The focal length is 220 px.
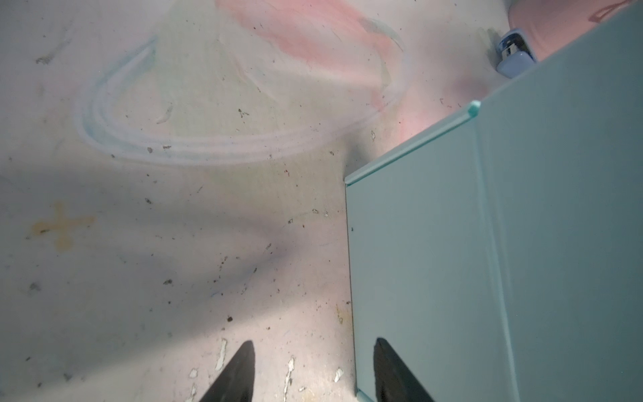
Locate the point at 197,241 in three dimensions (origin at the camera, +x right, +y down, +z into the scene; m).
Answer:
(-0.072, 0.013, 0.141)

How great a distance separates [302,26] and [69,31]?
0.507ft

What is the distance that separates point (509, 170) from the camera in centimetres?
8.0

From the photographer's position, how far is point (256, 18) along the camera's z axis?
17.8 cm

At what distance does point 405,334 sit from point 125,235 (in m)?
0.166

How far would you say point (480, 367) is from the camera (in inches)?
3.47

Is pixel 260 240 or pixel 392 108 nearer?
pixel 260 240

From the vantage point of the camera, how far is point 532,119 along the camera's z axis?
7.6 centimetres

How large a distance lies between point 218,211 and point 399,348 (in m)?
0.134

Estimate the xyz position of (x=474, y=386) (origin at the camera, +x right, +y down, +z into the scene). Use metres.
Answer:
(0.066, 0.063, 0.091)

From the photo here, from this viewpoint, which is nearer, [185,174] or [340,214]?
[185,174]

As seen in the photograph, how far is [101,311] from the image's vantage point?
0.394 ft

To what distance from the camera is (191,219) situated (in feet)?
0.465

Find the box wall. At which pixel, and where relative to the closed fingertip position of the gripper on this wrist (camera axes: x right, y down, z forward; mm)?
[487,244], offset (68, -42, -7)

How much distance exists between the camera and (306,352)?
156 millimetres

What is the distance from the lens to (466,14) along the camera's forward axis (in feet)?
0.948

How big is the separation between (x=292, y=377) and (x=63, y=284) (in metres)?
0.138

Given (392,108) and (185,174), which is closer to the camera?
(185,174)
